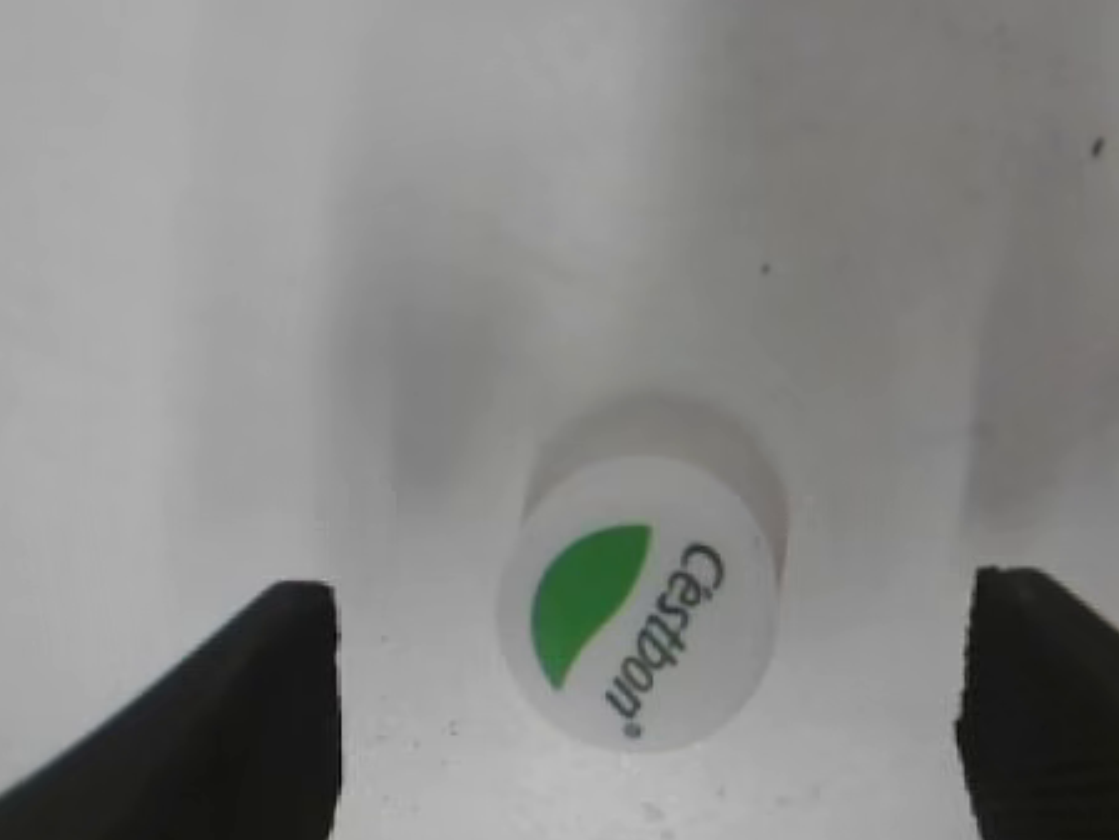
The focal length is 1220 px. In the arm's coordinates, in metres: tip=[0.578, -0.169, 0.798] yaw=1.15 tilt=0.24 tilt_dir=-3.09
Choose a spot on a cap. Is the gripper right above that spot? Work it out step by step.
Cap: at (641, 601)
Spot straight below the gripper: (664, 622)
Gap right in the image ≈ -0.002 m
Gap up in the image ≈ 0.002 m
Image right, in the arm's axes = (cos(yaw), sin(yaw)) = (cos(1.15), sin(1.15)) = (0.408, 0.913)
Image up, in the arm's axes = (-sin(yaw), cos(yaw)) = (-0.913, 0.408)
Move = gap right × image right + gap up × image up = -0.002 × (0.408, 0.913) + 0.002 × (-0.913, 0.408) = (-0.003, -0.001) m
Goal = tip + move = (0.578, -0.169) + (-0.003, -0.001) = (0.575, -0.170) m
Length of the move = √((-0.003)² + (-0.001)²) = 0.003 m
Lined up (within 0.02 m)? 0.003 < 0.02, so yes
